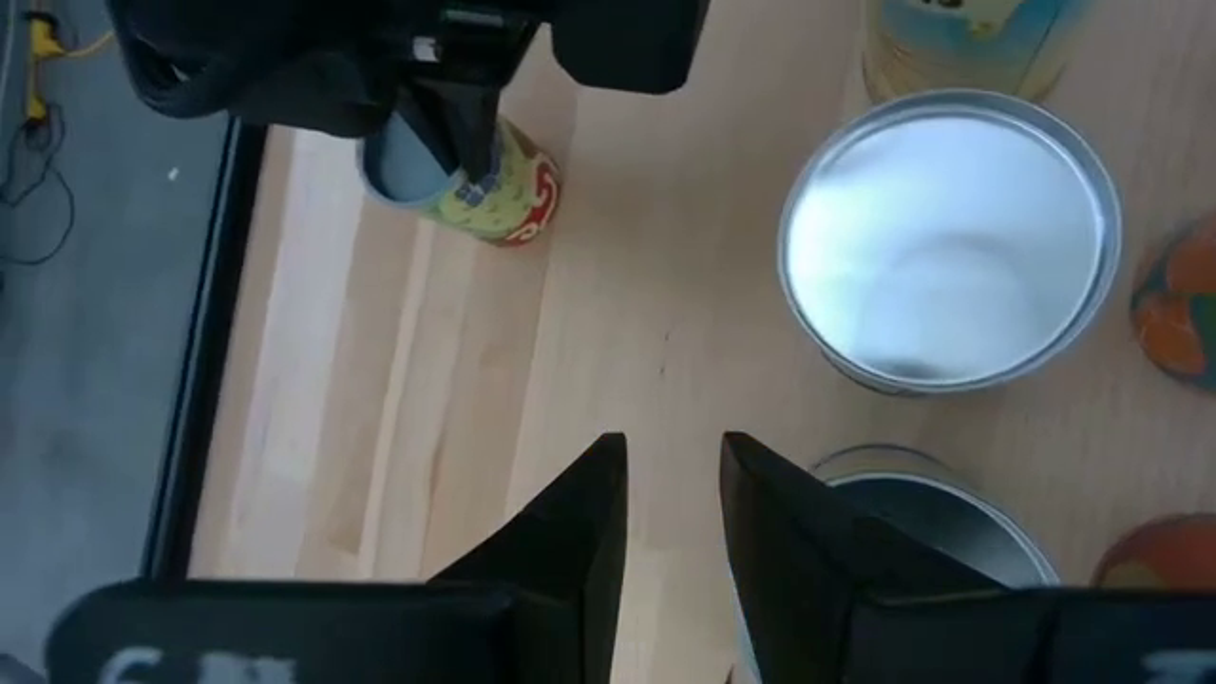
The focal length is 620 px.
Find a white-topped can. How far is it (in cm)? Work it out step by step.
Position in the image: (945, 240)
Edge pixels: (931, 91), (968, 389)
Size in pixels = √((968 - 931)² + (389 - 91)²) = 300 px
Physical size ≈ 6.8 cm
Distance from the camera = focal length · physical size / size in pixels = 620 · 6.8 / 300 = 14.1 cm
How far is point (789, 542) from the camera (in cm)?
7.3
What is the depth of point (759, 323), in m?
0.29
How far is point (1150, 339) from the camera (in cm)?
19.2
